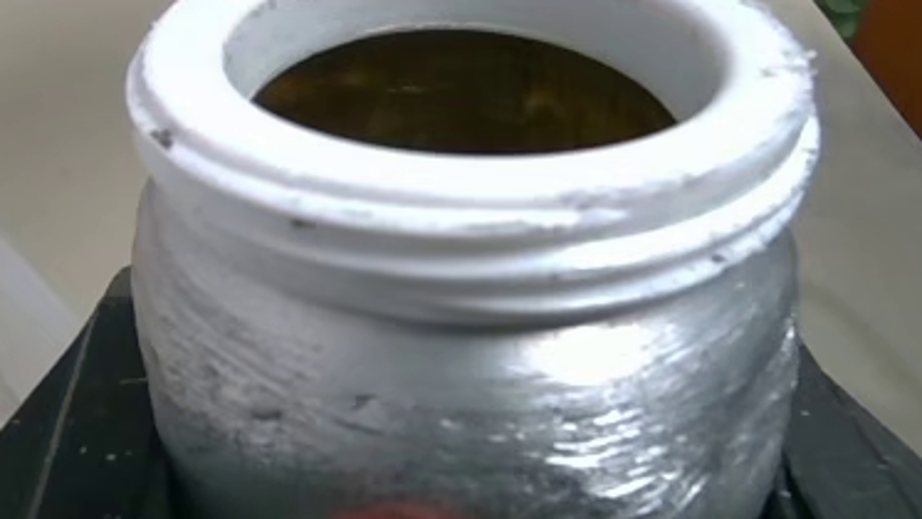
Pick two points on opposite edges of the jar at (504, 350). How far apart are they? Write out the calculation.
Physical size ≈ 4.1 cm
Edge pixels: (144, 350), (794, 350)
Apparent size = 794 − 144 = 650 px
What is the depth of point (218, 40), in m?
0.062
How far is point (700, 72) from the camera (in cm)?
6.4
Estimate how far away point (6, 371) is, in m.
0.242
